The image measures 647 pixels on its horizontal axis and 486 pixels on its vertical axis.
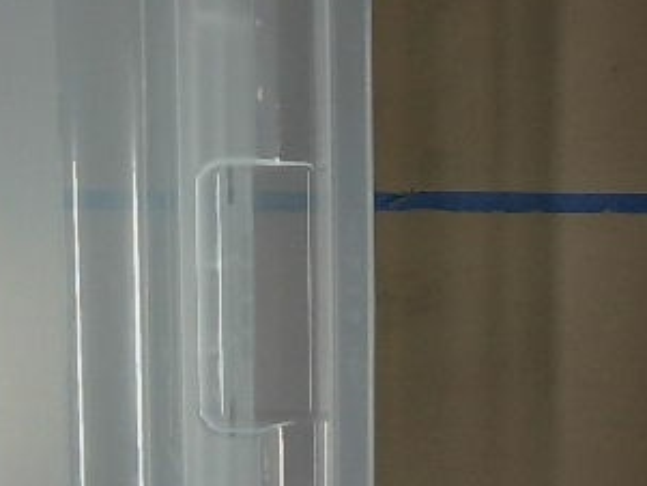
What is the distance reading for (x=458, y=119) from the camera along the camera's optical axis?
48.7 centimetres

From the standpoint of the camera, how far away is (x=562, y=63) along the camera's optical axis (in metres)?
0.486

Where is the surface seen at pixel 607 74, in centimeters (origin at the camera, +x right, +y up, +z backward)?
(13.7, 8.2, -48.9)

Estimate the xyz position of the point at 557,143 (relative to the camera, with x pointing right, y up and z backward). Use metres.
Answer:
(0.113, 0.049, -0.492)

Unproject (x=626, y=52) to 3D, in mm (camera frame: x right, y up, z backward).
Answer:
(146, 92, -488)

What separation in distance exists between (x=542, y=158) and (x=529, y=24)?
0.065m

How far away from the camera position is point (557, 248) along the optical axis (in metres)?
0.499

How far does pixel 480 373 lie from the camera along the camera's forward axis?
1.656 feet

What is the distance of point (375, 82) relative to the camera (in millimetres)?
481

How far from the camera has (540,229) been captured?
49.7 cm

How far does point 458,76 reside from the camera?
0.484 meters

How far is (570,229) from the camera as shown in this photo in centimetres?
49.8

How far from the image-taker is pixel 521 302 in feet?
1.644

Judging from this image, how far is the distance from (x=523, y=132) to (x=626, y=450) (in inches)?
6.58
